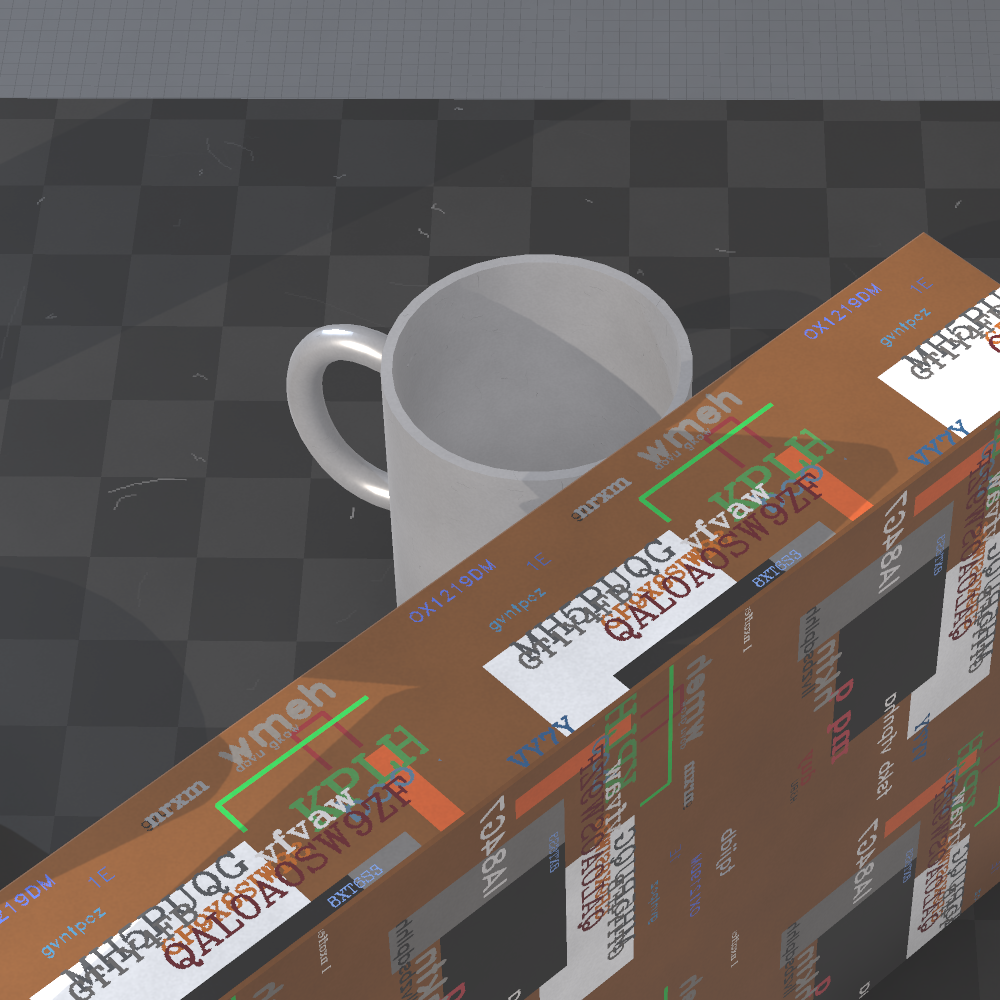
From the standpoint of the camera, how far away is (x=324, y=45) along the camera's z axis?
249.4 cm

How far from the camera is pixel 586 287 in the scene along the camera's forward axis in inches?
38.80

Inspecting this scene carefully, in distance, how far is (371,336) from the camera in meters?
0.981

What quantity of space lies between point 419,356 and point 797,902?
0.647 ft

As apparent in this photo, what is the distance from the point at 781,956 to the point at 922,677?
8.3 centimetres

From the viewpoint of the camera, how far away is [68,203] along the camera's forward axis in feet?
3.741

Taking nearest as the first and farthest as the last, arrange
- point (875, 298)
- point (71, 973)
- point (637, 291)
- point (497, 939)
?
point (71, 973) → point (497, 939) → point (875, 298) → point (637, 291)

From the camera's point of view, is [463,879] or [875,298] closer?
[463,879]

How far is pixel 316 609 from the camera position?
102.9cm

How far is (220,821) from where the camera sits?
2.409 ft

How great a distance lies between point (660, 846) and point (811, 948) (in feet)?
0.349

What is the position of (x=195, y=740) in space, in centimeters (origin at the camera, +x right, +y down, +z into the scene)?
(-8.3, 6.6, 99.9)

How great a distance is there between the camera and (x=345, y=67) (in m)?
2.479

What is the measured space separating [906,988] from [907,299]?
20.6 centimetres

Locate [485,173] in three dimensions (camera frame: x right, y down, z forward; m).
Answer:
(-0.005, -0.102, 1.145)

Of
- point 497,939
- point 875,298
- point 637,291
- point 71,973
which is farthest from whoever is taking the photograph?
point 637,291

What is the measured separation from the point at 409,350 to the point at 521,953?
0.778 feet

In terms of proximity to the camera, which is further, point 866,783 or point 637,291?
point 637,291

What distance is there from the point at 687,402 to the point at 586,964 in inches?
4.98

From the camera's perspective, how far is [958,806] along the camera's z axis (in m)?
0.912

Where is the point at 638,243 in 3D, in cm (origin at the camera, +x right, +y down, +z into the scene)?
(4.3, -7.9, 112.2)

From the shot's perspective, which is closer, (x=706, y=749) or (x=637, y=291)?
(x=706, y=749)

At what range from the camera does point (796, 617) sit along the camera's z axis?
78.8 centimetres
